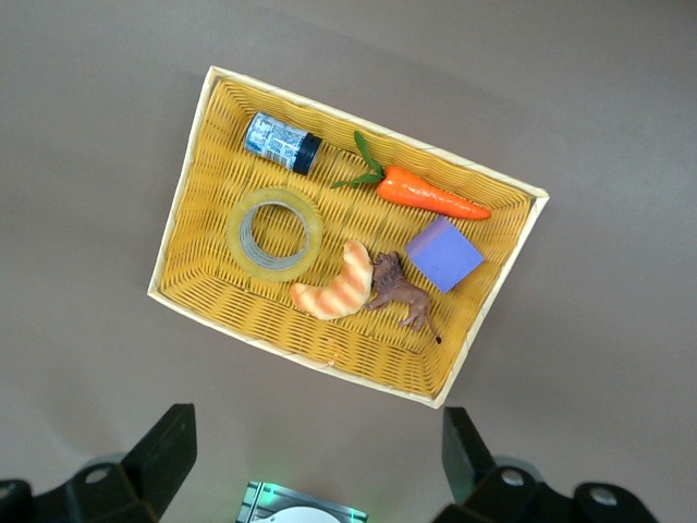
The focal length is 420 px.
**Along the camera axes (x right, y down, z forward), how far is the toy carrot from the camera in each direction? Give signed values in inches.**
(2.2, -3.5, 19.1)

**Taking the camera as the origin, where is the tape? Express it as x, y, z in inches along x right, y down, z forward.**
(-3.8, 0.2, 19.9)

